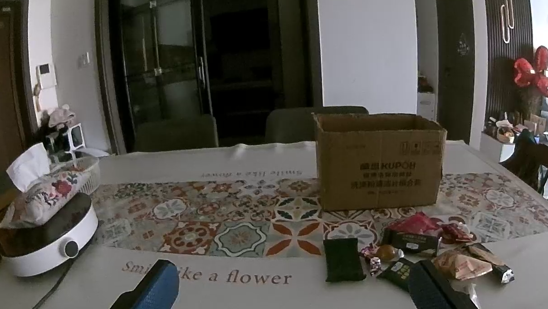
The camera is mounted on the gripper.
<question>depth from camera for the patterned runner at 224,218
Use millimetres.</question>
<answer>approx. 513 mm</answer>
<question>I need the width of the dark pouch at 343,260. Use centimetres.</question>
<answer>approx. 5.4 cm</answer>
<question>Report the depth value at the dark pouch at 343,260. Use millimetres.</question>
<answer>approx. 373 mm</answer>
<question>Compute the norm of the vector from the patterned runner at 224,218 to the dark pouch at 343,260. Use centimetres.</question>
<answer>approx. 24.7 cm</answer>
